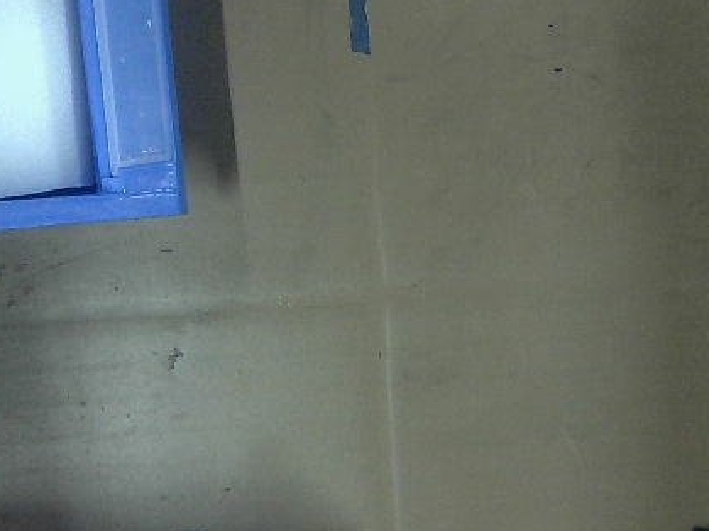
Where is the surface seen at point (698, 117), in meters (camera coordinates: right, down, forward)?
(0.194, -0.084, 0.433)

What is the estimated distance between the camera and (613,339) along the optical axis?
446 millimetres

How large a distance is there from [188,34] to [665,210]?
0.28 m

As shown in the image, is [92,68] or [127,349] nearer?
[92,68]

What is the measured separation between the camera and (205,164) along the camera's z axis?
43.8cm

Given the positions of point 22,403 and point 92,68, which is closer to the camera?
point 92,68

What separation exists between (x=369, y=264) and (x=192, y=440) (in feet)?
0.47

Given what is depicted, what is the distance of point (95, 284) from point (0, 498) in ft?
0.45

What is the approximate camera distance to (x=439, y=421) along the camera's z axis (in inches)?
17.82

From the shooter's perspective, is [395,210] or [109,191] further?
[395,210]

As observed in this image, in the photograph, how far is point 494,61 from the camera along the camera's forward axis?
43.0 cm

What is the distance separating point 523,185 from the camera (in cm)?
43.7

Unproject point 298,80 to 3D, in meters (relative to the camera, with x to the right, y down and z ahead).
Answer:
(-0.031, -0.102, 0.433)

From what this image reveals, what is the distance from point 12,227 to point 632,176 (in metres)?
0.32

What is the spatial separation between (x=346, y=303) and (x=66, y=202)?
0.528 ft

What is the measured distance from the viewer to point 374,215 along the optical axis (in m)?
0.44

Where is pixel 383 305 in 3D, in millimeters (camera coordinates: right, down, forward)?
(16, 23, 446)

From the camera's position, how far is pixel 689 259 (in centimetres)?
44.1

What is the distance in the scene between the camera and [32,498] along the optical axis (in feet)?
1.51

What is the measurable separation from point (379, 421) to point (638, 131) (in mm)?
222

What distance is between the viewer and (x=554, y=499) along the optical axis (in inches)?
18.00
